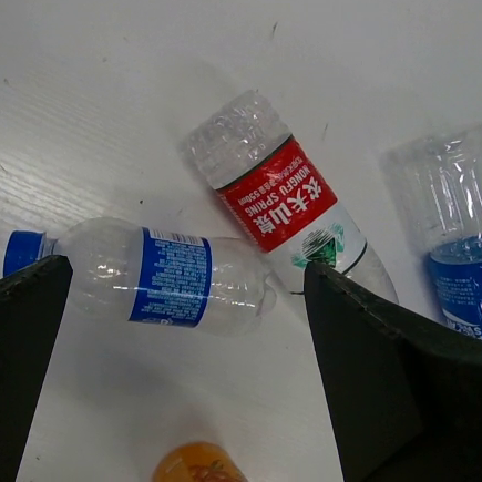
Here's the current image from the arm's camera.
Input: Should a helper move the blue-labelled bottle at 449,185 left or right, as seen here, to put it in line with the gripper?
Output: Left.
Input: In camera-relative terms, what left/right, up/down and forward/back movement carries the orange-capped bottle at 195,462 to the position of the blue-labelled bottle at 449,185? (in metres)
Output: Right: 0.194 m, up: 0.180 m, forward: 0.058 m.
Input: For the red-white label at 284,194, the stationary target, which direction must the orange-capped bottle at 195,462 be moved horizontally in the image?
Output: Right.
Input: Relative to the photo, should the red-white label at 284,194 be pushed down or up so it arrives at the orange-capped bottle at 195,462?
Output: Down.
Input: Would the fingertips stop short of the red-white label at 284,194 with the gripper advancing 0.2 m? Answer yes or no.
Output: No.
